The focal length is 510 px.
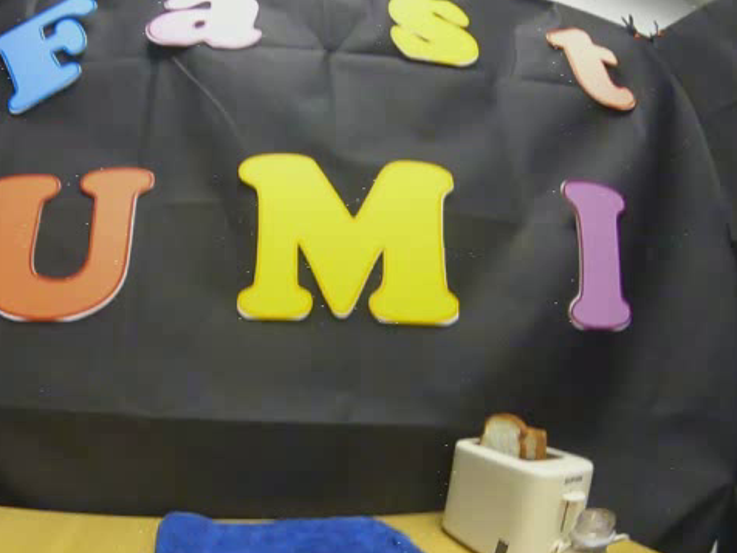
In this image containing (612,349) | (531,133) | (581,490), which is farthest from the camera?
(531,133)

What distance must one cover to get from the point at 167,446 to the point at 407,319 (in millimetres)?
413

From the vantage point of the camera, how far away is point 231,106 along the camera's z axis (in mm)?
810

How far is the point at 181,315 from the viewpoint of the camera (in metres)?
0.678

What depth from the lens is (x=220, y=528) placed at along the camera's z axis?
20.97 inches

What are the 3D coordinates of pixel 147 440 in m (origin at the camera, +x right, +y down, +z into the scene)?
(-0.306, 0.258, 0.605)

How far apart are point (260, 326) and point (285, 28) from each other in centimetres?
70.0

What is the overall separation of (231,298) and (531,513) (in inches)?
20.51

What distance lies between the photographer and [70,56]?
80.2cm

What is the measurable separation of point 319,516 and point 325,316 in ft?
1.110

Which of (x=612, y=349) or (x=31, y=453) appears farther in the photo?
(x=612, y=349)

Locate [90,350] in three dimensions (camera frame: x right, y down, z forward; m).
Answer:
(-0.400, 0.111, 0.628)

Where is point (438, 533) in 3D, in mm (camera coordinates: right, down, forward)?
(124, 396, 615)

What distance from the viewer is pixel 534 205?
849 millimetres

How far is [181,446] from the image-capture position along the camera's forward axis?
0.615 meters

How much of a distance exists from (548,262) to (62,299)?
2.574ft

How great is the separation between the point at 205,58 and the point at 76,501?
919 mm

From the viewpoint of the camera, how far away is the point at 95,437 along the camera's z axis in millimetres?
588

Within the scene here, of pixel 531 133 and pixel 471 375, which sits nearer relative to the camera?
pixel 471 375

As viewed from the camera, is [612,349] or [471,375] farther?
[612,349]

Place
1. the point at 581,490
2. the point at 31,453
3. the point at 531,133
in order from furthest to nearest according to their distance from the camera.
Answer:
the point at 531,133 → the point at 31,453 → the point at 581,490

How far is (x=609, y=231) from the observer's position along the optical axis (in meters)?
0.833

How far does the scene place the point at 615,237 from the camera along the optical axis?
0.833 meters
